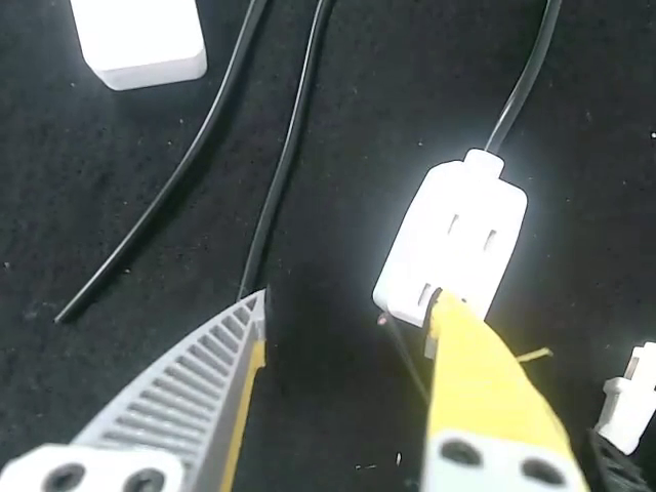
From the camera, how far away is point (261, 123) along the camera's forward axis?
0.485 feet

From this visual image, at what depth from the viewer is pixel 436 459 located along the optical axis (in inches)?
2.90

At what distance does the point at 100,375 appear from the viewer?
141 mm

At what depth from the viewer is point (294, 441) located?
0.15 metres

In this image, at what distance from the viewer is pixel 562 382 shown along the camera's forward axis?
16.2 cm

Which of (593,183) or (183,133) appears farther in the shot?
(593,183)

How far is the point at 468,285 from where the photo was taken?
131 mm

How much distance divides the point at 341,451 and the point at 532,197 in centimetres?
10.7

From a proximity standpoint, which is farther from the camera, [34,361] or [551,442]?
[34,361]

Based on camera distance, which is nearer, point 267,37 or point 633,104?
point 267,37

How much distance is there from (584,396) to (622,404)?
0.01 metres

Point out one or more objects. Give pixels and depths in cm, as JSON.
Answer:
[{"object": "socket", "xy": [451, 241], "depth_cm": 13.2}]

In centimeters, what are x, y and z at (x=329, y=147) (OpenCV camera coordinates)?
(0.4, -3.0, 15.2)

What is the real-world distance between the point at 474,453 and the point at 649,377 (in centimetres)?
12.0

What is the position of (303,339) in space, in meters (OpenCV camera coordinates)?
(-0.004, 0.032, 0.150)

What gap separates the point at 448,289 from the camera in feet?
0.43

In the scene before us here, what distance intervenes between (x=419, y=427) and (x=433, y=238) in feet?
0.22

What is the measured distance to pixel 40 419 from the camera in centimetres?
13.8
